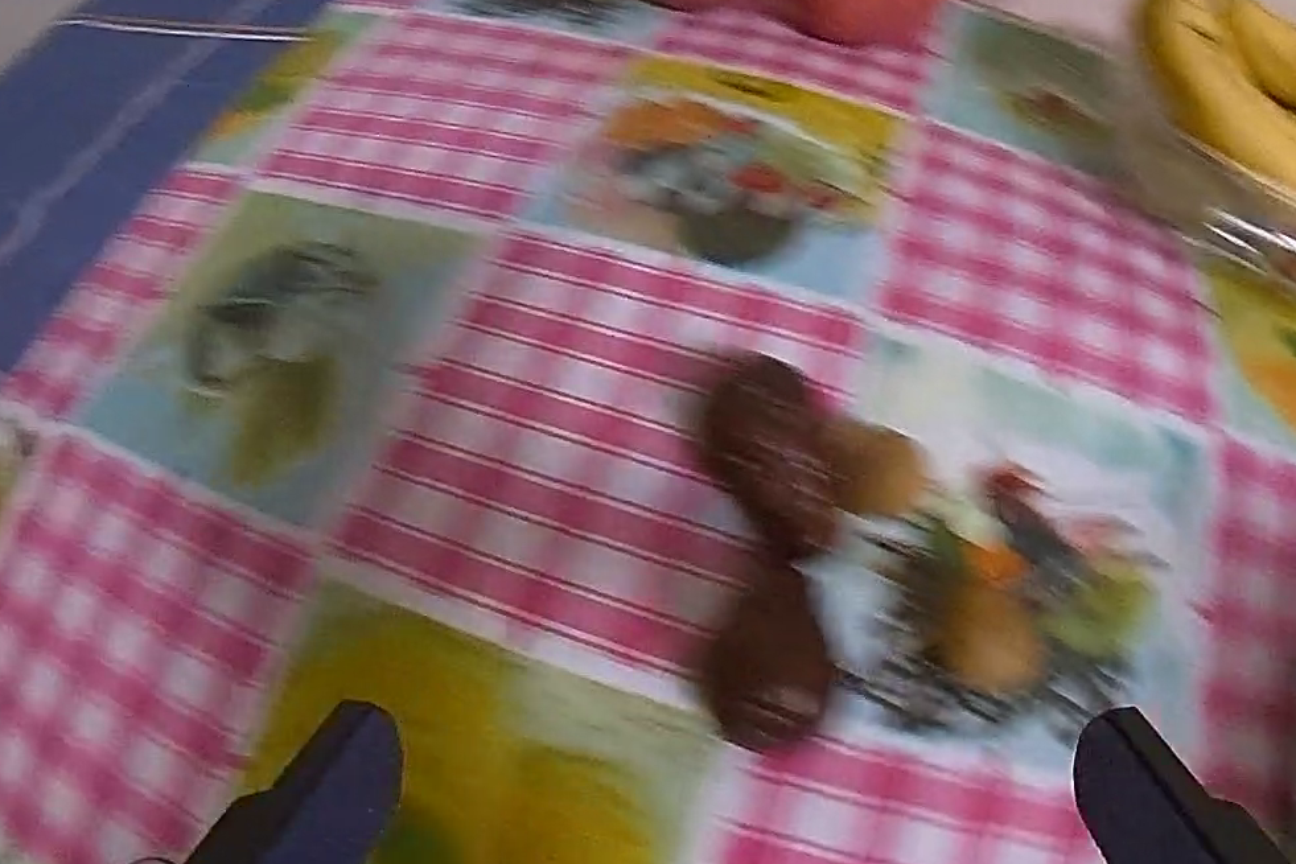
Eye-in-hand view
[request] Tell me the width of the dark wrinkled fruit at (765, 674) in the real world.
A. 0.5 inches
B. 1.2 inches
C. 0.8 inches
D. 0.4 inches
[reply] B
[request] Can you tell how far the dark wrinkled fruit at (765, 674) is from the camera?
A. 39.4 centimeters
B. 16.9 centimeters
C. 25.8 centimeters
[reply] B
